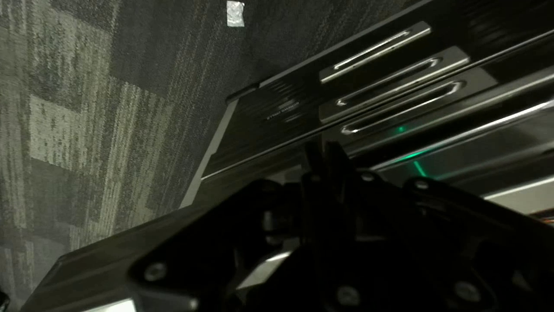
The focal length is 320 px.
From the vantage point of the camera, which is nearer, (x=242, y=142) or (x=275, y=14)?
(x=242, y=142)

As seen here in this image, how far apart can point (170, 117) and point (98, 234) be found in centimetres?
80.6

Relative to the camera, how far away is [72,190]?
1.366m

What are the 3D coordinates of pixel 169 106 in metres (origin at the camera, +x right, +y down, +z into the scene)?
(-0.373, -0.174, 1.083)

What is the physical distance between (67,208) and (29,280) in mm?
765

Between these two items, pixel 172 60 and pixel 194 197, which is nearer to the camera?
pixel 194 197

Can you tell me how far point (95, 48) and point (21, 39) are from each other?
243 mm

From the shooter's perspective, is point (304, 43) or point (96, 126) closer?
point (304, 43)

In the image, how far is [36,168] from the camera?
4.328 ft

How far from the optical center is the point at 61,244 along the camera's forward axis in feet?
5.216

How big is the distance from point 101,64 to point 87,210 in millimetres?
730

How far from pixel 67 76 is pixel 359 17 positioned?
0.953 meters

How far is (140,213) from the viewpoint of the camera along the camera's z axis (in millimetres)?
1398

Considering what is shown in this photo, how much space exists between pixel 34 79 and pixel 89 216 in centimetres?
64.7

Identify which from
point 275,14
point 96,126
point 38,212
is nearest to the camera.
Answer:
point 275,14

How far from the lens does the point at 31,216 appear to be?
149.6 cm

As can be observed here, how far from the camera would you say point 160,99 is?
3.516 ft

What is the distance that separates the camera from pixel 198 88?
103.4 cm

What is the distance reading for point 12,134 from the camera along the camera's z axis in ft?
4.038

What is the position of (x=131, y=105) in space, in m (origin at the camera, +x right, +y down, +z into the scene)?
(-0.506, -0.180, 1.098)

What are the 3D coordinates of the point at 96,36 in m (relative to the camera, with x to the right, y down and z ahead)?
(-0.558, -0.371, 0.977)

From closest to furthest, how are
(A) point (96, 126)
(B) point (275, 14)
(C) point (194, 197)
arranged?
1. (C) point (194, 197)
2. (B) point (275, 14)
3. (A) point (96, 126)

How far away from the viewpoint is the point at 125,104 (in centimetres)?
109.8
